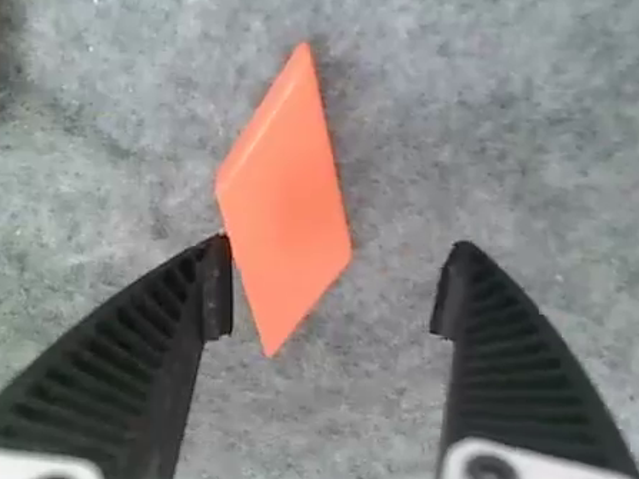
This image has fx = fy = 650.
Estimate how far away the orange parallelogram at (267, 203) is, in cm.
13.9
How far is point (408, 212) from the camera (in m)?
0.147
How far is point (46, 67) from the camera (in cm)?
13.3
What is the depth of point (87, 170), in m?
0.144
